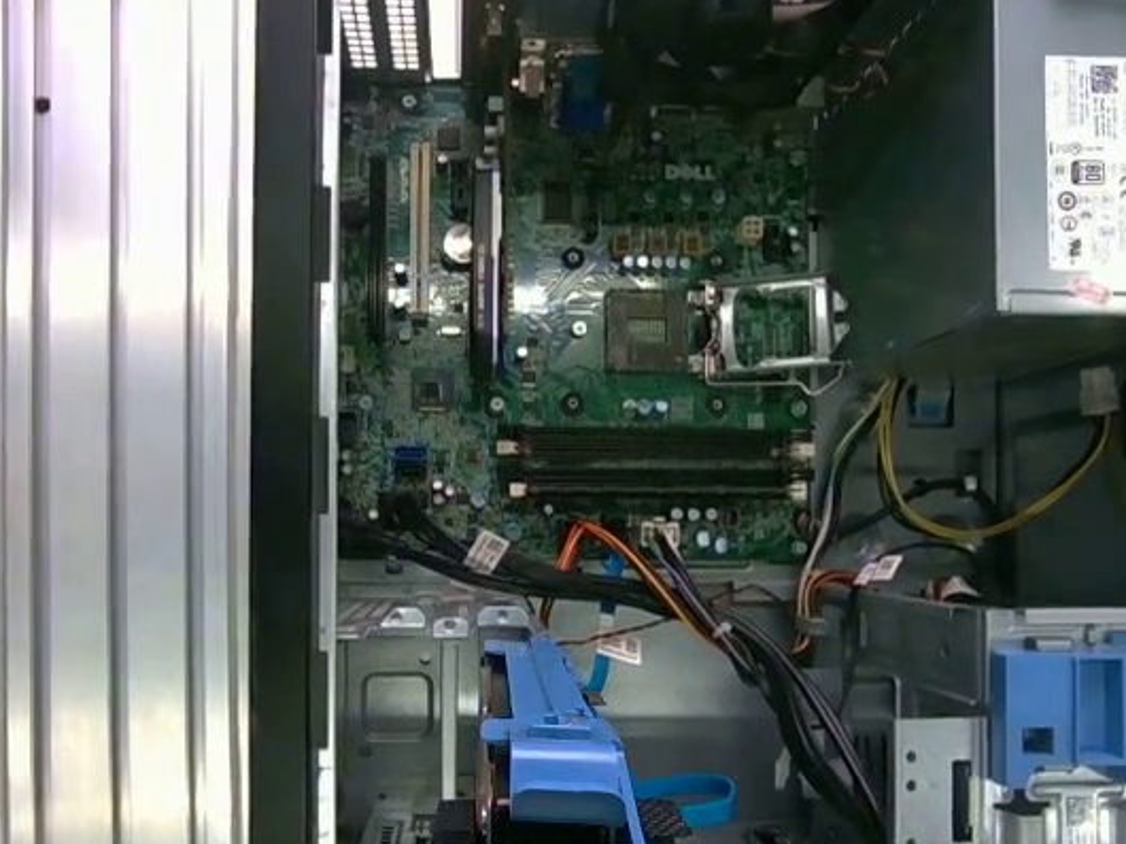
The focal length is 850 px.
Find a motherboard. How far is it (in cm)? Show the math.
Location: (608, 402)
Edges: (573, 515), (580, 54)
Size in the image = sqrt((580 - 573)**2 + (515 - 54)**2) = 461 px
Physical size ~ 22.3 cm
Distance = focal length * physical size / size in the image = 850 * 22.3 / 461 = 41.1 cm
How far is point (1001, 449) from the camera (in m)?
0.449
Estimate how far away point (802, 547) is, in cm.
43.7
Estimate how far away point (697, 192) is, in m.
0.439
